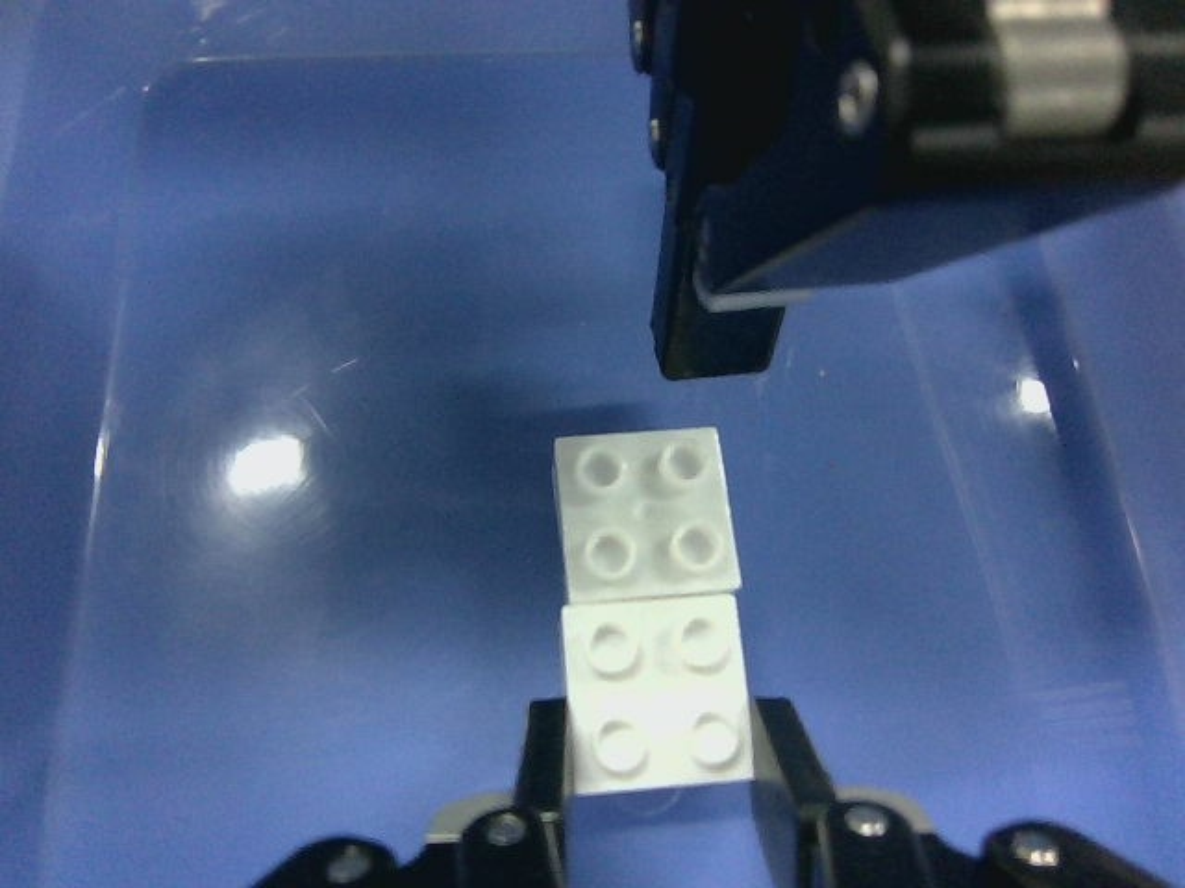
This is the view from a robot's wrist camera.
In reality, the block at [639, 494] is 0.03 metres wide.
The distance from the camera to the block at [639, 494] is 0.16 metres.
